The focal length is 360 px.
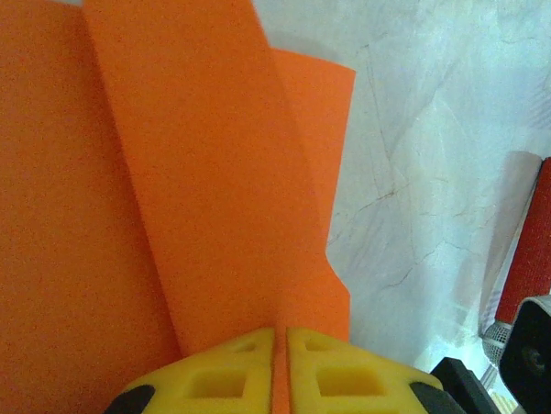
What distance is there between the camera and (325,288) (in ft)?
0.357

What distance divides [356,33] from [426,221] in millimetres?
108

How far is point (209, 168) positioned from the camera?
6.9 cm

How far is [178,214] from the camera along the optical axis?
6.7 cm

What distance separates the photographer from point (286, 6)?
80 millimetres

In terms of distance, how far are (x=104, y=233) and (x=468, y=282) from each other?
28.2cm

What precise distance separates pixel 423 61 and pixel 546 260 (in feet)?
1.094

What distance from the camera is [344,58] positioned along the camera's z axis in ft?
0.324

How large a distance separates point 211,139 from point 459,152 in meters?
0.163

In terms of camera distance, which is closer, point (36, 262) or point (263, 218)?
point (36, 262)

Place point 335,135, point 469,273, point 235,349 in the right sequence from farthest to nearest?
point 469,273 > point 335,135 > point 235,349

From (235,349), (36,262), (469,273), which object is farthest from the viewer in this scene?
(469,273)

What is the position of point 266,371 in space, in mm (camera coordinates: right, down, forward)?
(-2, 31, 68)

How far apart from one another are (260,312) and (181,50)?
59 millimetres

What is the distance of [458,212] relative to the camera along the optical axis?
0.695 ft

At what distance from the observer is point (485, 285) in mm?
331

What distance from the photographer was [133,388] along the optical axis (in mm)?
63

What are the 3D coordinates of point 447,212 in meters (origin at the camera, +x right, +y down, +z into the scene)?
(0.095, 0.003, 0.197)

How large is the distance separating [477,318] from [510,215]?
10.3cm

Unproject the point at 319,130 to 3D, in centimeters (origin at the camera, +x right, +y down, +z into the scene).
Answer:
(1.1, -2.0, 9.4)

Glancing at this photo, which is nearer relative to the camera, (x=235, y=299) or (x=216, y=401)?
(x=216, y=401)

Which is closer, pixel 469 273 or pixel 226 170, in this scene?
pixel 226 170

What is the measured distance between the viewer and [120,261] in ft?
0.217
